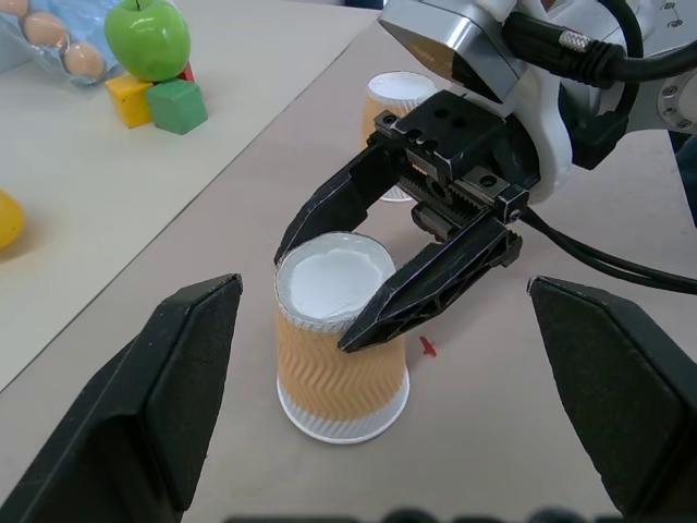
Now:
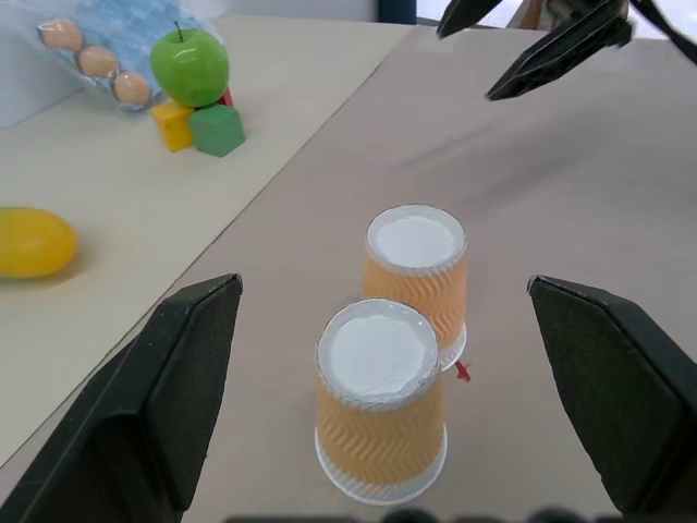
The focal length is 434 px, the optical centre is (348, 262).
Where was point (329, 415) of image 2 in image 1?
[290, 348]
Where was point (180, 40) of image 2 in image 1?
[137, 9]
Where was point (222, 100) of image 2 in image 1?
[183, 75]
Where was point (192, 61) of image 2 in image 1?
[149, 31]
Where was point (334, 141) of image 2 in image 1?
[295, 117]
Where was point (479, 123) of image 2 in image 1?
hidden
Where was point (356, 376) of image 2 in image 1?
[317, 303]
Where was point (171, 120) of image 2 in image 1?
[127, 94]
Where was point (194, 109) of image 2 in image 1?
[152, 83]
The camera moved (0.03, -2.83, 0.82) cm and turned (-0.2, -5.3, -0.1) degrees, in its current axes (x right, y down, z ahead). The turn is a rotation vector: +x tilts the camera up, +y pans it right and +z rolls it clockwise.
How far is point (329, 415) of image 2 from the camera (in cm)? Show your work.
Match in image 1: (290, 348)
Lens distortion: small
Corrected for the turn = (290, 348) rotated by (0.2, 5.3, 0.1) degrees = (330, 346)
Parallax in y = 346 − 415 = -69 px
Pixels from centre = 346 − 262 = 84 px
Depth = (focal length × move down − pixels from centre × move ahead) ÷ parallax = (434 × (-2.83) − 84 × 0.82) ÷ (-69) = (-1228.22 − 68.88) ÷ (-69) = -1297.1 ÷ (-69) = 18.8 cm
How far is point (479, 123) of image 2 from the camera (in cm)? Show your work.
Match in image 1: hidden, so can't triangulate
Depth by eye ≈ 46.4 cm
